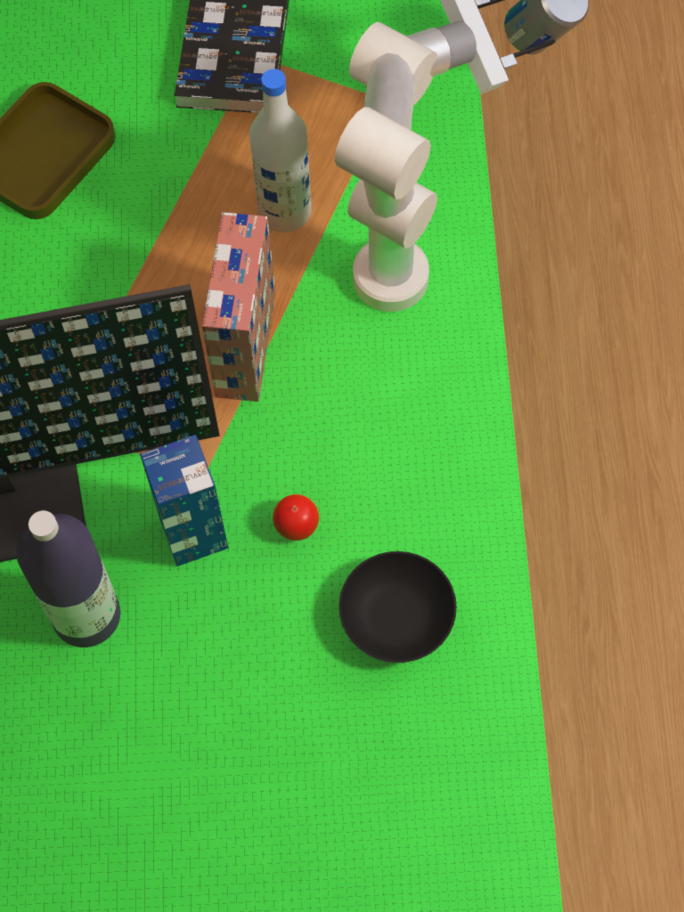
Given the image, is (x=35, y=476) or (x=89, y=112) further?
(x=89, y=112)

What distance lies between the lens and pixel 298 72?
8.077 feet

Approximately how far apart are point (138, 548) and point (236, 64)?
29.58 inches

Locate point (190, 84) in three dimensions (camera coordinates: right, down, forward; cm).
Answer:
(-22.0, -54.0, 242.1)

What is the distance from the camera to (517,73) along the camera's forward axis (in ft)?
11.29

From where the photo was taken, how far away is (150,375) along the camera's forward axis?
194.9 centimetres

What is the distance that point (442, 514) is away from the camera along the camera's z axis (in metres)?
2.17

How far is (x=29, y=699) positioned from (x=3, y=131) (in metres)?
0.85

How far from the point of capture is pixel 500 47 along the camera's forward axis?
3468mm

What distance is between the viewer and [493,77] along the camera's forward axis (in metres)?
2.20

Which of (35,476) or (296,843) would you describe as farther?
(35,476)

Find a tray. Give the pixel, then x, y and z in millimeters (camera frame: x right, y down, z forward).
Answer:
(49, 148), at (-423, -445, 2410)

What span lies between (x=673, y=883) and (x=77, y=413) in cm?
138.4

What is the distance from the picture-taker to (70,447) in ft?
6.81

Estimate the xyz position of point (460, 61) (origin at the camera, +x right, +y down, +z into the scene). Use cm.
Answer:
(15.6, -51.8, 219.4)

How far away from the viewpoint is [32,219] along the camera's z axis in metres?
2.37

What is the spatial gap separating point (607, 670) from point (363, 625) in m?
0.94

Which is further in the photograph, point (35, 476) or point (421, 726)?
point (35, 476)
